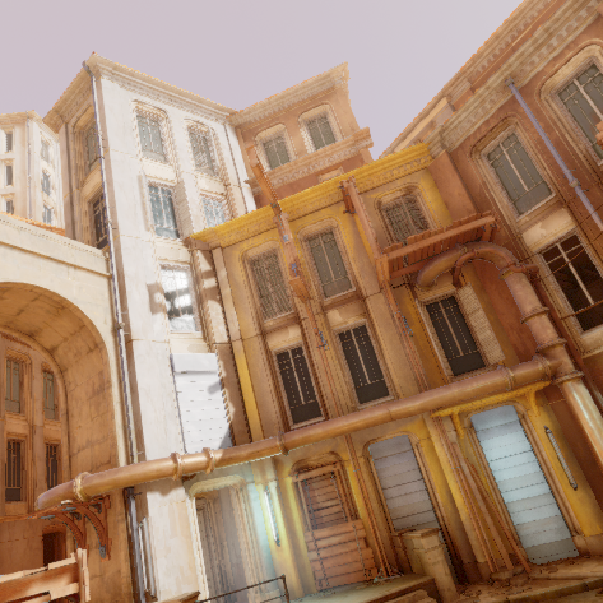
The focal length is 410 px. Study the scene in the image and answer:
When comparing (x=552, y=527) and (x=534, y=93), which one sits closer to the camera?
(x=552, y=527)

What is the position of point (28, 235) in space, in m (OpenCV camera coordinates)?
(-7.60, -1.80, 11.31)

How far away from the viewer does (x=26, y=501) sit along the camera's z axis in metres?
16.2

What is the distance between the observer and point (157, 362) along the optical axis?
12.0 m

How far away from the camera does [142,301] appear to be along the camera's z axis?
1275 cm

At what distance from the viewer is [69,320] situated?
11.8 metres

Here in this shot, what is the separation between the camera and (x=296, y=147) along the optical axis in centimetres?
1951

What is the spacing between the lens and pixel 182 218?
15912 millimetres

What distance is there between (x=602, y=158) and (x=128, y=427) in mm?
14471

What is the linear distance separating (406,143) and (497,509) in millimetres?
15543

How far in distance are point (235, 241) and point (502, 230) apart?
900 centimetres

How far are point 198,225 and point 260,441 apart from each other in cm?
883

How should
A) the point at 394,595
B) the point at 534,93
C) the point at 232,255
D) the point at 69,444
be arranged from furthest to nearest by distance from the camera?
the point at 232,255, the point at 534,93, the point at 69,444, the point at 394,595

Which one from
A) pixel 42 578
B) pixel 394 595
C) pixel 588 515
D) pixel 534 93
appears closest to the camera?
pixel 42 578

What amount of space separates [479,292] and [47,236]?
1295 cm

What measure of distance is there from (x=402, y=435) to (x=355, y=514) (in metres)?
2.64

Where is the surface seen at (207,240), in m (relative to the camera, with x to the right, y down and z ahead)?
(-3.61, -2.25, 15.68)

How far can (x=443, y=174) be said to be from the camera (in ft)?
47.1

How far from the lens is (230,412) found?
12603 mm

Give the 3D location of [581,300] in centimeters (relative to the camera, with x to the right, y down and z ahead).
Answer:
(1063, 4, 1600)

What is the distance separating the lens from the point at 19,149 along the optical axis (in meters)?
36.4

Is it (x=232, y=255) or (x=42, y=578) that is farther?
(x=232, y=255)

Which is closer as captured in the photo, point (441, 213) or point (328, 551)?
point (328, 551)
